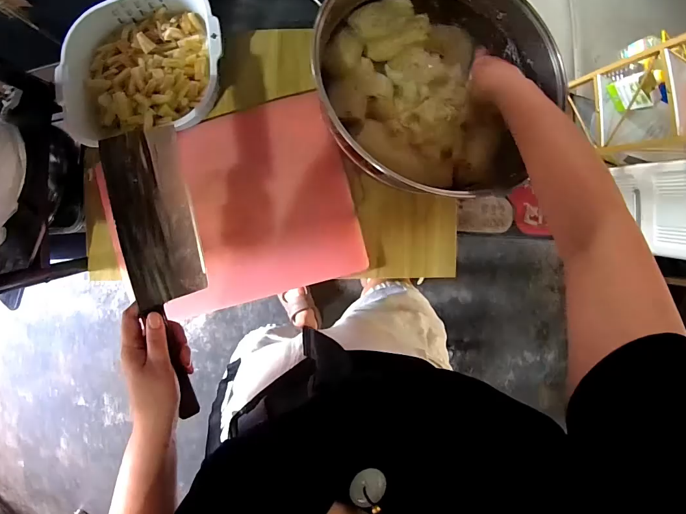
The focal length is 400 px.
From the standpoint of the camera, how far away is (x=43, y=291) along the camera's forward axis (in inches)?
44.67

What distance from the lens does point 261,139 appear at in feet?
1.830

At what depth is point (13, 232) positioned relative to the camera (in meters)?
0.448

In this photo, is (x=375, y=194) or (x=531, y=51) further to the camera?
(x=375, y=194)

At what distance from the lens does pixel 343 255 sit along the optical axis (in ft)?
1.914

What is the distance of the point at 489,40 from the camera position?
0.457 m

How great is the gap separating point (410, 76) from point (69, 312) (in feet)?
4.309

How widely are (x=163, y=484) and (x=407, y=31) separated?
61.1 cm

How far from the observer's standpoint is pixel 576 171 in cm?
30.7

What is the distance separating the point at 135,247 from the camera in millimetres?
336

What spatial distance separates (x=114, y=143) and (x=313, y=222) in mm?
312

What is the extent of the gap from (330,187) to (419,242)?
15.8 centimetres

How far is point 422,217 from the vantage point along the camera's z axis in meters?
0.599

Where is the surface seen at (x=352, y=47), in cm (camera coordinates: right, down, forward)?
(1.6, -27.9, 48.0)

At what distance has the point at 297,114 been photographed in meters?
0.563

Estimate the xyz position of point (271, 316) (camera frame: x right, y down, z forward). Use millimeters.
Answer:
(-228, 191, 1263)

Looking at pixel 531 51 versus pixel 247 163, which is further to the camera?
pixel 247 163

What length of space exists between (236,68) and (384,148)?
28.3cm

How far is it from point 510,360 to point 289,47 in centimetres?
123.5

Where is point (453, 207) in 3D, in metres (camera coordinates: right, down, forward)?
(0.170, -0.077, 0.596)
